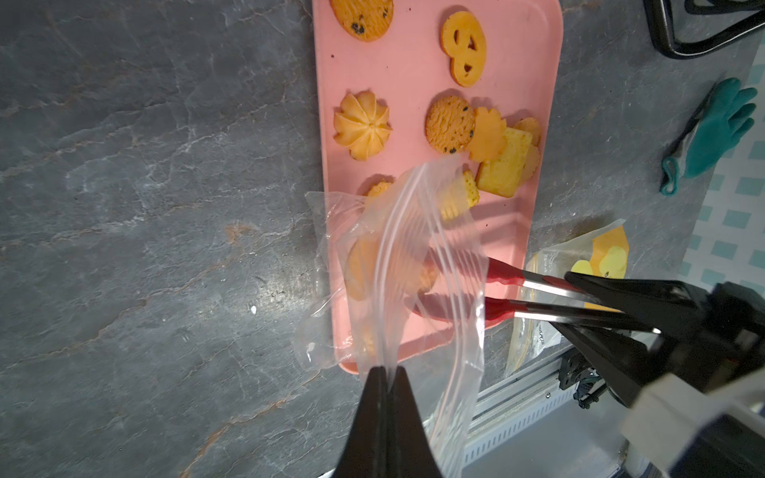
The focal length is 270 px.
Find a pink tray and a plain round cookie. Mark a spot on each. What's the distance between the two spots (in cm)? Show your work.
Pink tray: at (399, 65), depth: about 19.5 cm
Plain round cookie: at (450, 122), depth: about 21.1 cm
Offset in the image plane: about 5.2 cm
Depth offset = 21.1 - 19.5 = 1.6 cm
Distance = sqrt(offset in the image plane^2 + depth offset^2) = sqrt(5.2^2 + 1.6^2) = 5.4 cm
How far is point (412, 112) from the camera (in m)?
0.208
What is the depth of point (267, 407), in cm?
22.9
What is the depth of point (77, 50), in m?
0.130
